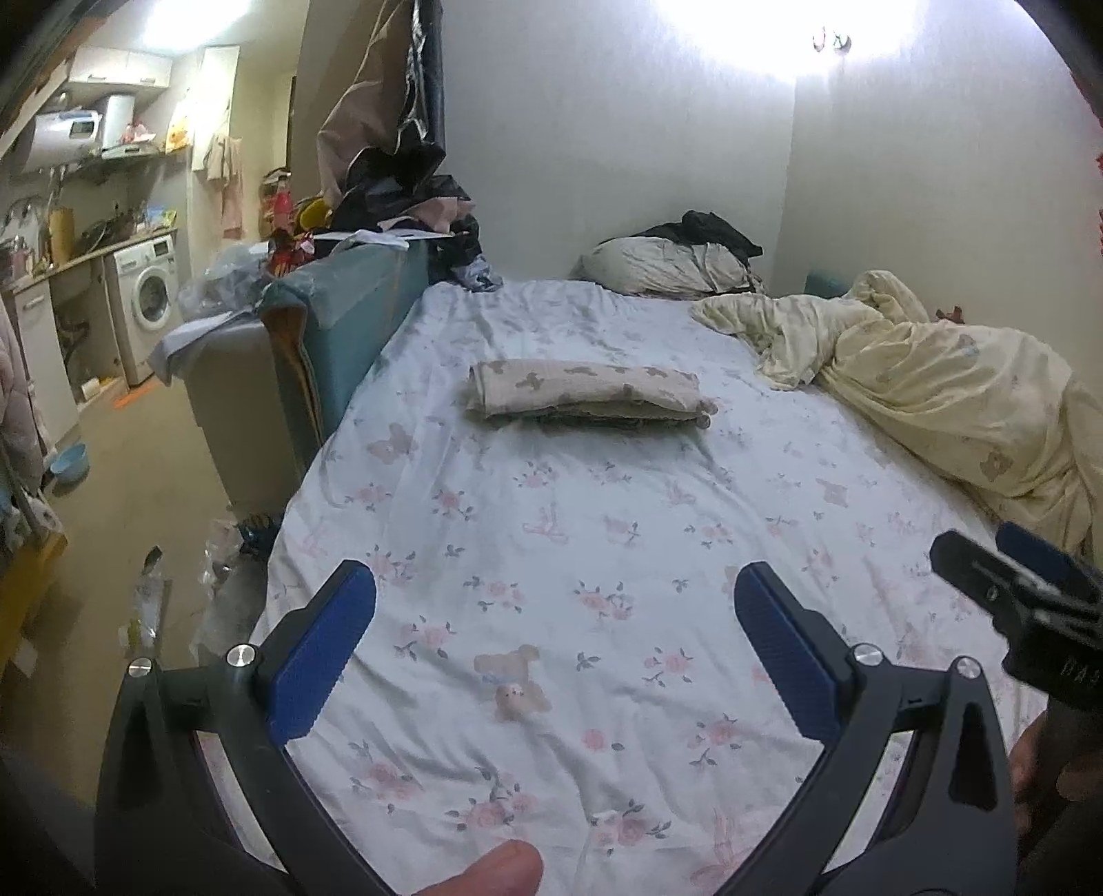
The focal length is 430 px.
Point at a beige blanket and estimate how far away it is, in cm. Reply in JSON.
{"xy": [587, 390], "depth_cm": 56.2}
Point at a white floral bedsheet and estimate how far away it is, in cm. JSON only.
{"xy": [557, 679], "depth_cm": 28.7}
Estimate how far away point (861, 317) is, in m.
0.809
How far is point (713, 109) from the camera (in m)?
1.256
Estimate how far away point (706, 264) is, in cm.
146.1
